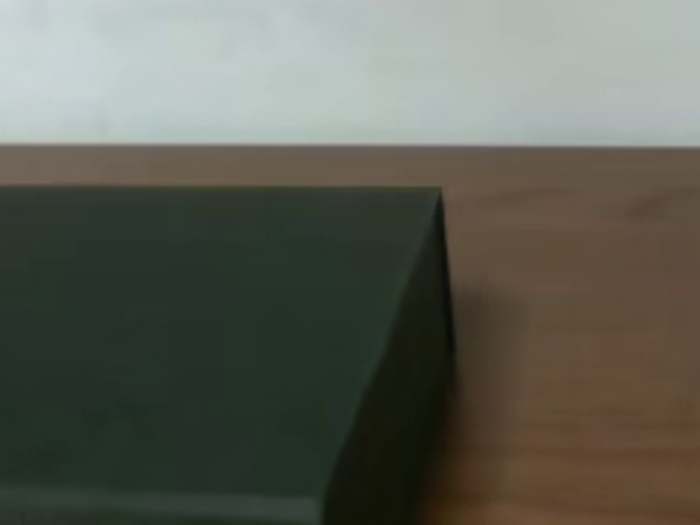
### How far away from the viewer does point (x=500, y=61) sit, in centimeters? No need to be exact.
59cm

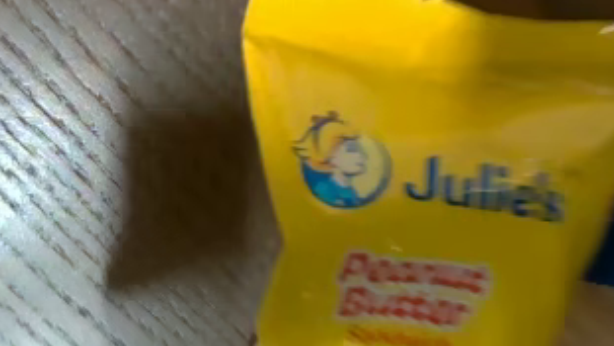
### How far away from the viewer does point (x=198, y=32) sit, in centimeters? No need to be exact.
11cm

